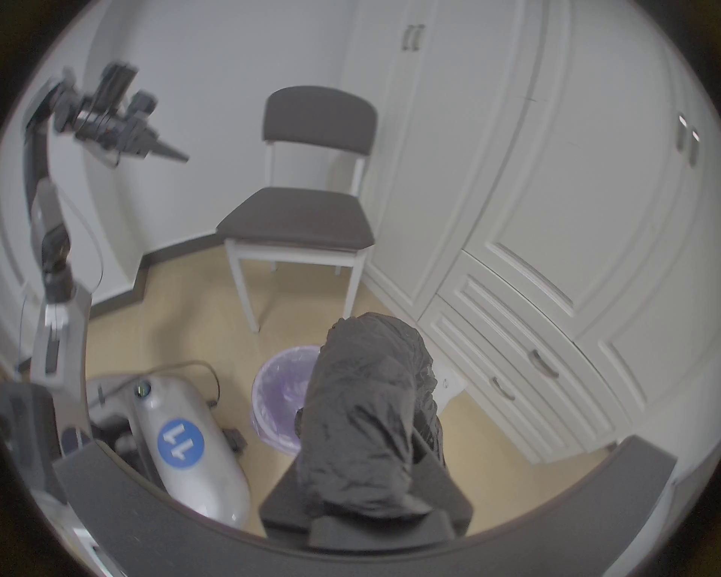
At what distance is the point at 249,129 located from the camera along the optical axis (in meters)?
0.709

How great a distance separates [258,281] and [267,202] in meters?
0.469

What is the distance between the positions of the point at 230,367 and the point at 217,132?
103.3 centimetres

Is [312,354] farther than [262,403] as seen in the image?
Yes

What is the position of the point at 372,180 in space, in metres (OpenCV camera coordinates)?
(0.049, -0.431, 0.720)

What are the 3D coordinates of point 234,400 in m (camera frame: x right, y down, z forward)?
(-0.394, 0.350, 0.496)

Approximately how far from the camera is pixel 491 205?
421mm

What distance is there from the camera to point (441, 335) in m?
0.694

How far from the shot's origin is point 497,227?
1.407 feet

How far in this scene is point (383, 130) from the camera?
58.4 centimetres

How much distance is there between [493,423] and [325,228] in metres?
0.914

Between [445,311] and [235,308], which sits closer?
[445,311]

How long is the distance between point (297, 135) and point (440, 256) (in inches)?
24.83

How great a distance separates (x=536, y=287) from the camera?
1.265 feet

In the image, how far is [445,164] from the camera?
1.559ft

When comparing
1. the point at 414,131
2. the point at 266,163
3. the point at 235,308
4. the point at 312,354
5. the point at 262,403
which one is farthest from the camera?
the point at 235,308

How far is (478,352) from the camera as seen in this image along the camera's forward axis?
22.77 inches

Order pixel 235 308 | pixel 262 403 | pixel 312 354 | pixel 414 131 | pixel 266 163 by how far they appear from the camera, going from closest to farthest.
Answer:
pixel 262 403, pixel 312 354, pixel 414 131, pixel 266 163, pixel 235 308

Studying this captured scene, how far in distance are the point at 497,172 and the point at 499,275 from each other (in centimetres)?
27.1

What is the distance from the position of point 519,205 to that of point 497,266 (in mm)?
169

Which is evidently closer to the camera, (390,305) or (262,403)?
(262,403)

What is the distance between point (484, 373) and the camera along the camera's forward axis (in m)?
0.573

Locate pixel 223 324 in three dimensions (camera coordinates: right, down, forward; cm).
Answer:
(-54.4, 14.3, 67.2)
